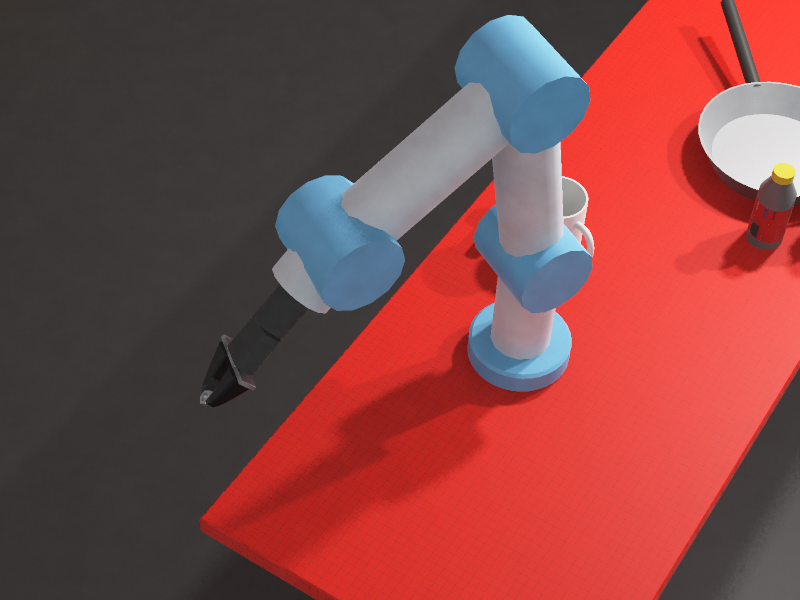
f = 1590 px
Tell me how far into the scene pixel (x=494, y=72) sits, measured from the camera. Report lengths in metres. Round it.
1.7
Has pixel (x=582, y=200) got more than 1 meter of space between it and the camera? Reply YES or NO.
YES
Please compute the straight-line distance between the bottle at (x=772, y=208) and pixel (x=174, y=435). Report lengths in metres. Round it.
1.2
